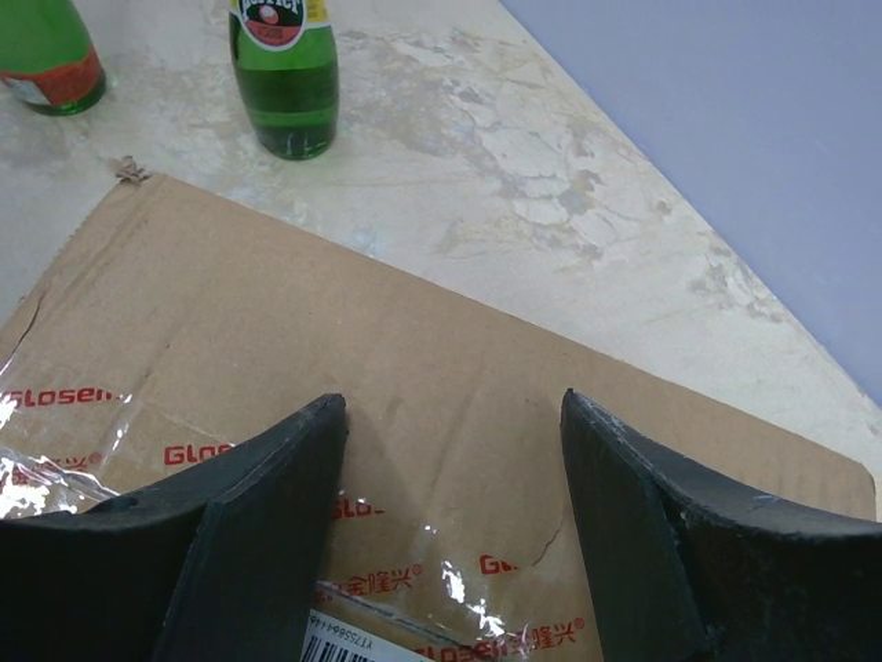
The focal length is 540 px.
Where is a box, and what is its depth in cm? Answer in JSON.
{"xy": [190, 317], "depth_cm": 15.4}
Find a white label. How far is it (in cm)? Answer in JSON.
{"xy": [332, 640], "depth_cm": 12.4}
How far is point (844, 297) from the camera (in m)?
0.38
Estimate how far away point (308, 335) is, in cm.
15.5
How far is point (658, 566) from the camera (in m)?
0.08
